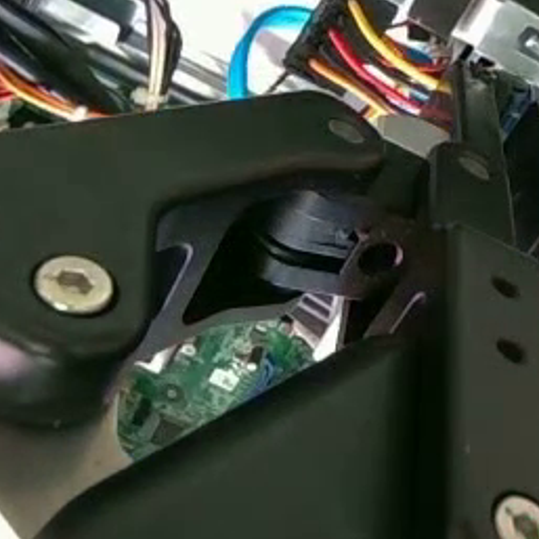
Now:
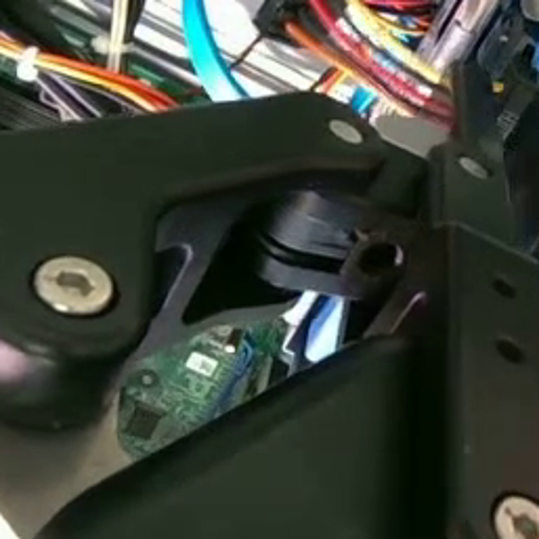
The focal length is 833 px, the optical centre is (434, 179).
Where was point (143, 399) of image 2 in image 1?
[168, 412]
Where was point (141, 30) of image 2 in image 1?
[176, 75]
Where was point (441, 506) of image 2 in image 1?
on the gripper
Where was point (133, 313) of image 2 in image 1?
on the gripper
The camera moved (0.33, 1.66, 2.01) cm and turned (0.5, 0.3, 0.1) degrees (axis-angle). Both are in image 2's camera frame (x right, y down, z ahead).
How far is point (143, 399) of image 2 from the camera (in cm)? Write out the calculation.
Same point in image 1: (168, 412)
Lens distortion: small
Without the rotation = (168, 412) rotated by (-0.5, -0.3, -0.1) degrees = (163, 421)
Disparity in y = 421 - 399 = 22 px
Pixels from centre = 421 - 179 = 242 px
Depth = (focal length × move down - pixels from centre × move ahead) / disparity = (833 × 1.66 - 242 × 2.01) / 22 = (1382.78 - 486.42) / 22 = 896.36 / 22 = 40.7 cm
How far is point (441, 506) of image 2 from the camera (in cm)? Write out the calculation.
Same point in image 1: it moves with the camera, so can't triangulate
Estimated depth ≈ 6.6 cm
